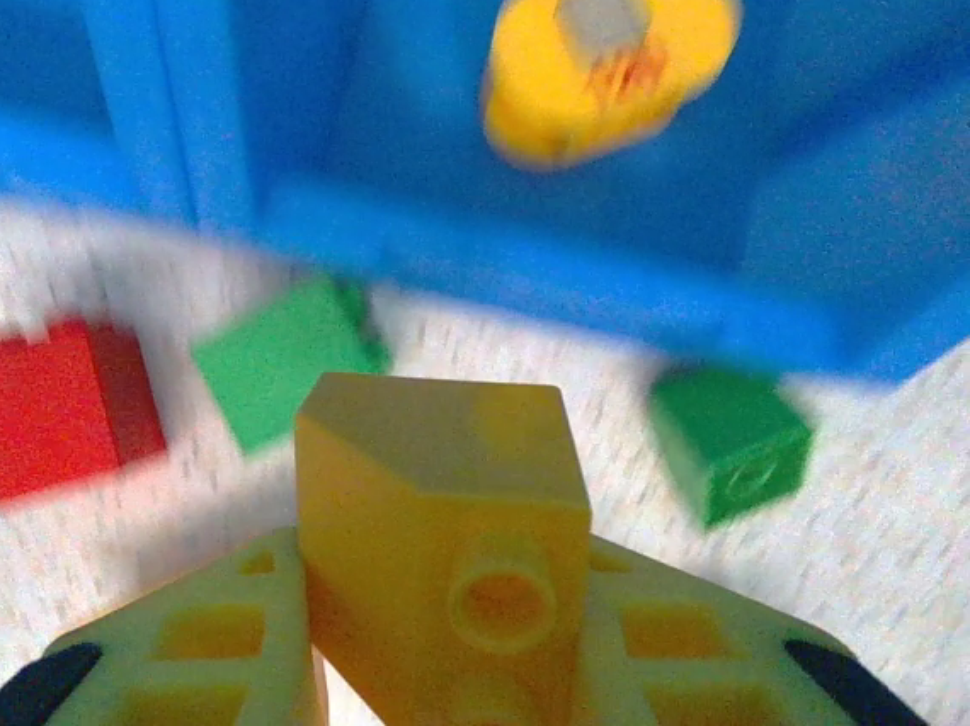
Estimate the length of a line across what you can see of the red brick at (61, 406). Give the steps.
Physical size ≈ 3.5 cm
Opposite edges: (42, 339), (83, 480)
Size in the image = √((83 - 42)² + (480 - 339)²) = 147 px
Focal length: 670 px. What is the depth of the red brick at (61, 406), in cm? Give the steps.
Distance from the camera = focal length · physical size / size in the image = 670 · 3.5 / 147 = 16.0 cm
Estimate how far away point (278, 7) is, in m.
0.120
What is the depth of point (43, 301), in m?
0.192
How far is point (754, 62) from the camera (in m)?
0.199
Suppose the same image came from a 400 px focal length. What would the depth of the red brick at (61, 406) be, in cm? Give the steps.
Distance from the camera = focal length · physical size / size in the image = 400 · 3.5 / 147 = 9.5 cm
